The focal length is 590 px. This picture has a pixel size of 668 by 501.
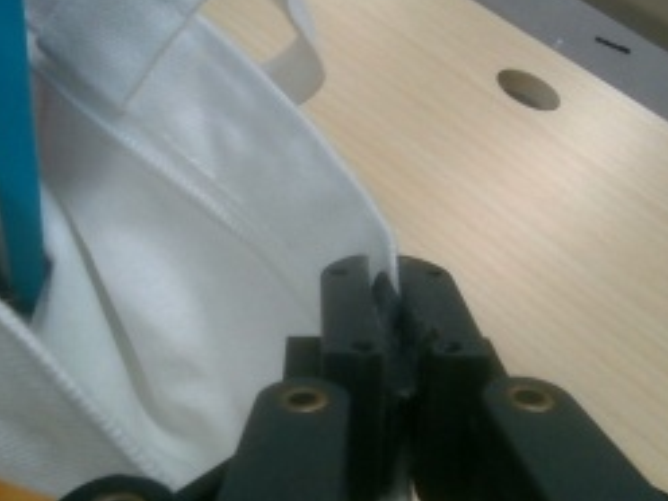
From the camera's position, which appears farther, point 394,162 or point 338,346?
point 394,162

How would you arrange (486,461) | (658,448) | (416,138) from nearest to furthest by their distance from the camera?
1. (486,461)
2. (658,448)
3. (416,138)

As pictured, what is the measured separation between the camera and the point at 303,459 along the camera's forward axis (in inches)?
2.36

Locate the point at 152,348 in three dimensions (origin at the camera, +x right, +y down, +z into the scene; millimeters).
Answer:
(-61, 33, 194)

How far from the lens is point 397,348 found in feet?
0.299

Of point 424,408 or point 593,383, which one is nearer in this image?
point 424,408

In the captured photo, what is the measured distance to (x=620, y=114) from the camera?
0.449 m

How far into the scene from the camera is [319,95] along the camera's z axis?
1.162 ft

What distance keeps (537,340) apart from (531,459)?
0.229 metres

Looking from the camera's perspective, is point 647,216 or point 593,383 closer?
point 593,383

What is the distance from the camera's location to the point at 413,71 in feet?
1.324

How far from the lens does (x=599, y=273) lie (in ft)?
1.048

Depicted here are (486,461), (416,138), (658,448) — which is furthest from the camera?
(416,138)

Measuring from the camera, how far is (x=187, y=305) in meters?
0.195

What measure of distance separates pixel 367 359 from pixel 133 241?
14.1 centimetres

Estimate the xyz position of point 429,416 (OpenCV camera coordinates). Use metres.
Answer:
(0.013, 0.022, 0.077)

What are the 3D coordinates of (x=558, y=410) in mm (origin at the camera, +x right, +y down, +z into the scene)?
(26, 18, 67)

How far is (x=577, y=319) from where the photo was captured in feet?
0.956

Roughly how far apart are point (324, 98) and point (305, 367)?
0.292 metres

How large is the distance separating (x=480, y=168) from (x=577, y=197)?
6.4 cm

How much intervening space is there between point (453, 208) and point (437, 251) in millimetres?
37

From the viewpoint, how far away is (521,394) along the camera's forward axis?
72 mm

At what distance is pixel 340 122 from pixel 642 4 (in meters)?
1.429
